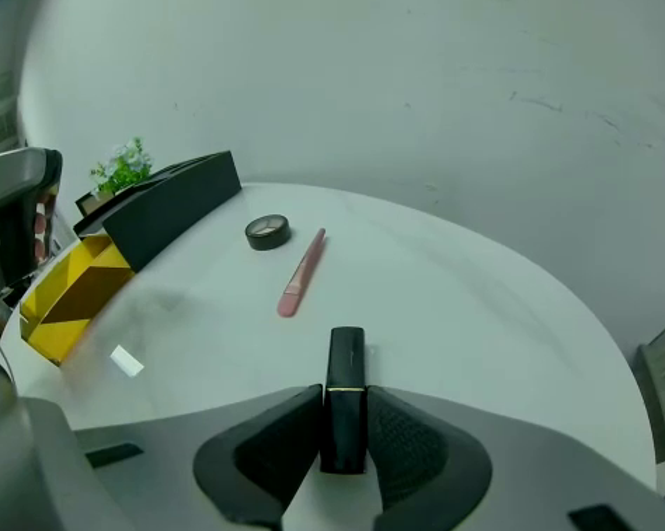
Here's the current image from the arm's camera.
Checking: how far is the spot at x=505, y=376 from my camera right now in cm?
Approx. 9.8 cm.
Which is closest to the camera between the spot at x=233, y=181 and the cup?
I'd need a view that shows the cup, and this one doesn't.
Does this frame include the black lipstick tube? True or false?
True.
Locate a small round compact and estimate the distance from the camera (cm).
x=267, y=231, 22.4 cm
